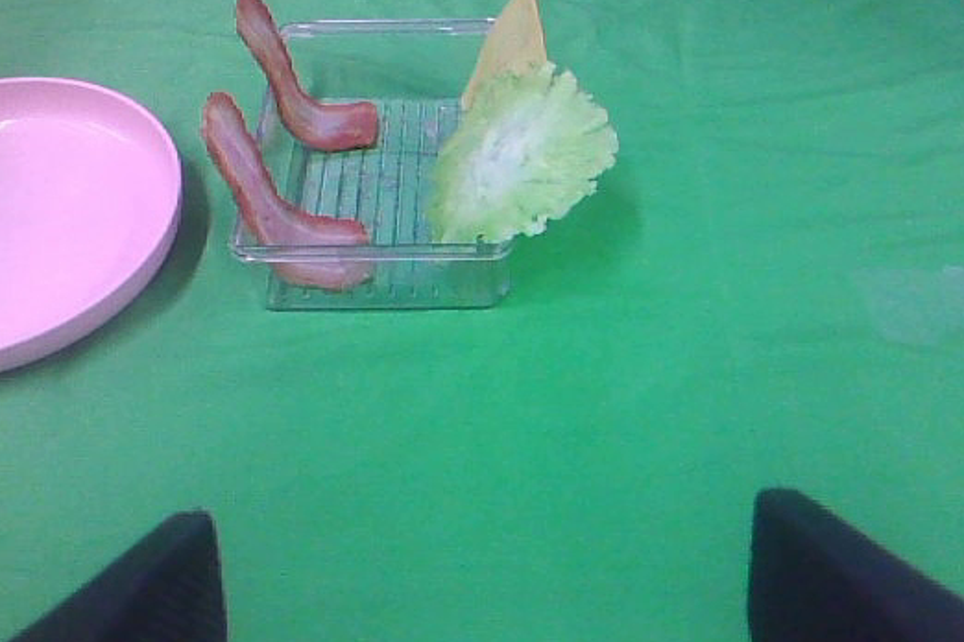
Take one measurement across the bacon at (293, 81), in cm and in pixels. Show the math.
True size ≈ 9.5 cm
Edge pixels: (237, 27), (360, 146)
Apparent size = √((360 − 237)² + (146 − 27)²) = 171 px
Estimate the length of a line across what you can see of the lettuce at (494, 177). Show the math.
True size ≈ 10.4 cm
Edge pixels: (432, 233), (588, 94)
Apparent size = √((588 − 432)² + (233 − 94)²) = 209 px
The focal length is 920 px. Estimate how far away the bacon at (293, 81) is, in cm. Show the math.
Depth = focal length × true size ÷ apparent size = 920 × 9.5 ÷ 171 = 51.1 cm
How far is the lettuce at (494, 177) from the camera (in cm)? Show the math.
Depth = focal length × true size ÷ apparent size = 920 × 10.4 ÷ 209 = 45.8 cm
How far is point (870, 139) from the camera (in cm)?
53.9
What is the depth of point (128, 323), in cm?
45.5
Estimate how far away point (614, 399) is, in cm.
42.2
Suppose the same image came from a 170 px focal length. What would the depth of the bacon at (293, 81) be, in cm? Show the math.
Depth = focal length × true size ÷ apparent size = 170 × 9.5 ÷ 171 = 9.4 cm
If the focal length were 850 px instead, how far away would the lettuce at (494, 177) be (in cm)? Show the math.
Depth = focal length × true size ÷ apparent size = 850 × 10.4 ÷ 209 = 42.3 cm
